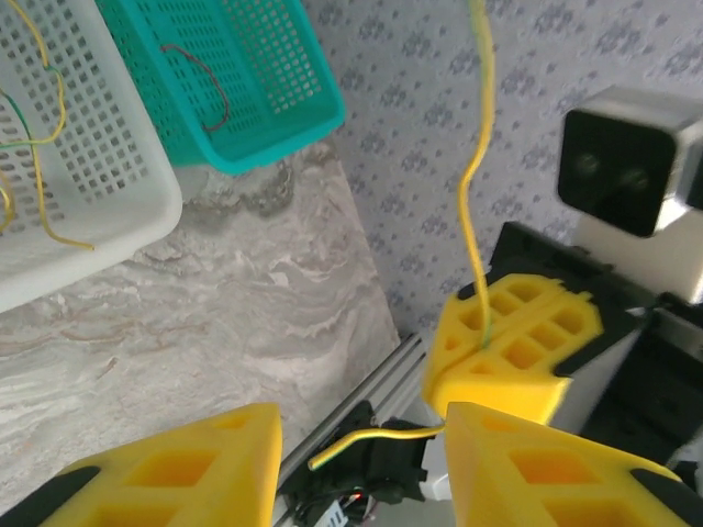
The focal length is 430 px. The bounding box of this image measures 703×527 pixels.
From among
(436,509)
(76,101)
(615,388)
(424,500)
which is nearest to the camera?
(615,388)

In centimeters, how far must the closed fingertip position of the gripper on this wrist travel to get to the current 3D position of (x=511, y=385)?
5.8

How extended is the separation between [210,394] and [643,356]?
0.410 metres

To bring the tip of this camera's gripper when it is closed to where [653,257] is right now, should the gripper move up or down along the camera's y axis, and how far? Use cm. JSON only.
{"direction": "up", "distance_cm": 3.8}

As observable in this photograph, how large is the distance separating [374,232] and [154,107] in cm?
49.6

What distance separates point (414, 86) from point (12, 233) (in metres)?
0.588

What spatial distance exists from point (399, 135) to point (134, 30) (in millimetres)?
471

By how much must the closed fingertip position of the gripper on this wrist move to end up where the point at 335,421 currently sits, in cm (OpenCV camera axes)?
(-3.1, 18.5, 51.1)

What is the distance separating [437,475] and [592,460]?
0.456 meters

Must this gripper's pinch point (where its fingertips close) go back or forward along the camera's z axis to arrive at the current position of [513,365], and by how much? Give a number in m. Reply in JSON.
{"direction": "forward", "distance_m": 0.048}

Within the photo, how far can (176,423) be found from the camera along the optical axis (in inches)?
16.64

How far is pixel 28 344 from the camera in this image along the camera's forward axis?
13.32 inches

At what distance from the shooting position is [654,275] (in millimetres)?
168

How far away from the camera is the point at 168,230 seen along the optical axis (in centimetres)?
34.0

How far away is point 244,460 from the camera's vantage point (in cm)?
6.8

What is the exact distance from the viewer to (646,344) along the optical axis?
16.5 centimetres

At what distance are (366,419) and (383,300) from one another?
212 millimetres

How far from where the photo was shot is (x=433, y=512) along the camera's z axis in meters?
0.700

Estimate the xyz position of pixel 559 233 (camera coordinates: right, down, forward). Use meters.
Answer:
(0.312, -0.047, 0.660)

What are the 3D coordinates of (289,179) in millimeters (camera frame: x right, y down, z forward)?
(-98, -123, 624)

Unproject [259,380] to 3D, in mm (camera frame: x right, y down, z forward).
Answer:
(-116, 139, 515)

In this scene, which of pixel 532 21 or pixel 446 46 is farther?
pixel 446 46

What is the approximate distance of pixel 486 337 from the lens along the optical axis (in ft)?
0.464

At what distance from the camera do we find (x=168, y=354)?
0.431 m

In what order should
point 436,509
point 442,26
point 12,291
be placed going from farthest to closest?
point 436,509, point 442,26, point 12,291

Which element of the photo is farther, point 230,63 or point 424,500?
point 230,63

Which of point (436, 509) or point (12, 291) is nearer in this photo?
point (12, 291)
